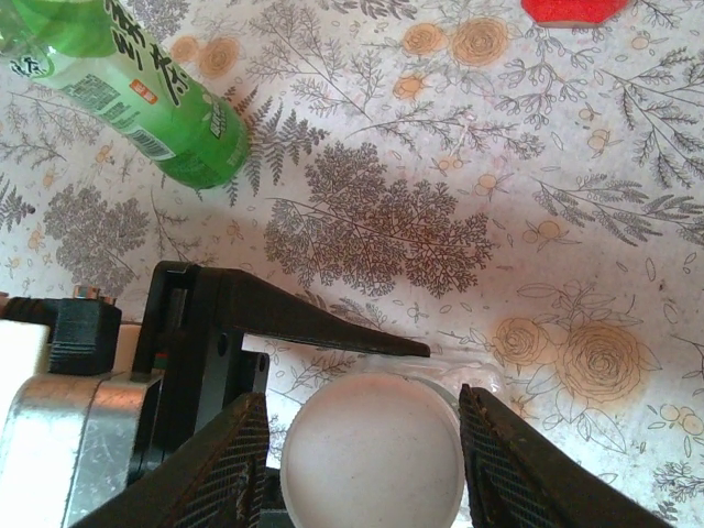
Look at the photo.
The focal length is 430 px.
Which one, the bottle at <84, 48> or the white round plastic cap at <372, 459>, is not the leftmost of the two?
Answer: the white round plastic cap
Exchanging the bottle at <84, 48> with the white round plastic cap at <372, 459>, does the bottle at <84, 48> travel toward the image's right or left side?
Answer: right
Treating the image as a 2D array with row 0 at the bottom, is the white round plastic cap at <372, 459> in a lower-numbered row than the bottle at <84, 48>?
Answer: yes
